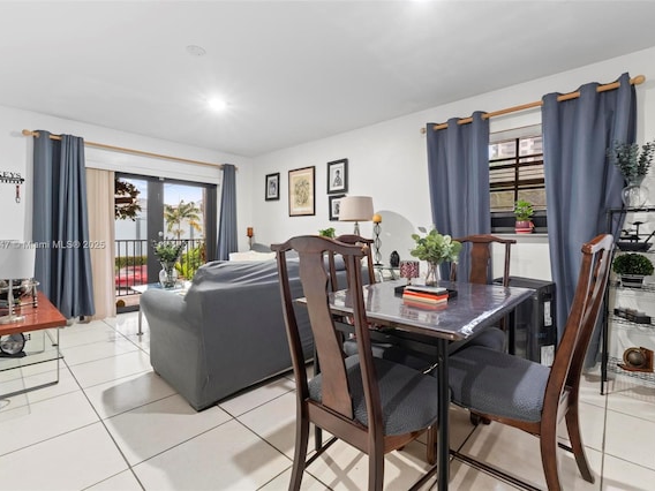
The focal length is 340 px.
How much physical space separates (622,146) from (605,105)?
15.7 inches

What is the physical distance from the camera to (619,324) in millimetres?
2568

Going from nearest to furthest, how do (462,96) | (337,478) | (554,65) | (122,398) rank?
(337,478)
(122,398)
(554,65)
(462,96)

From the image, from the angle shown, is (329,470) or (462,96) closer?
(329,470)

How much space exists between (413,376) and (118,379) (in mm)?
2260

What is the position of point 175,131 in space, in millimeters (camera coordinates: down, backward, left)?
(-1453, -4384, 1941)

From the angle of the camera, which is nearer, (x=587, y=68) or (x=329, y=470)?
(x=329, y=470)

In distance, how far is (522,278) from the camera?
9.59 feet

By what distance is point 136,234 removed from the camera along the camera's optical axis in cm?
496

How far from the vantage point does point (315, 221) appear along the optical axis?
15.9ft

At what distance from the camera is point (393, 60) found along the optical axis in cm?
263

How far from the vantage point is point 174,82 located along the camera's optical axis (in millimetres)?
2968

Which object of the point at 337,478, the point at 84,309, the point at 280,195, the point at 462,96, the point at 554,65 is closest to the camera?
the point at 337,478

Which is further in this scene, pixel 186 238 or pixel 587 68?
pixel 186 238

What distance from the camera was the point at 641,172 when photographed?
235 cm

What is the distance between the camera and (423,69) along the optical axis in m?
2.78

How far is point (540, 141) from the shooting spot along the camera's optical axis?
3077 millimetres

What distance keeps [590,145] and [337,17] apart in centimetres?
206

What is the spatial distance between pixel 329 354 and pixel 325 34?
210 centimetres

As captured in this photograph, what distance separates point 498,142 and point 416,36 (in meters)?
1.51

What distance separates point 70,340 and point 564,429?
4138mm

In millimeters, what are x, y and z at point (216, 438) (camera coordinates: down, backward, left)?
(1032, -1832, 595)

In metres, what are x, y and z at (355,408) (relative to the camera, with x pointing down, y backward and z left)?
(0.57, -1.21, -0.10)
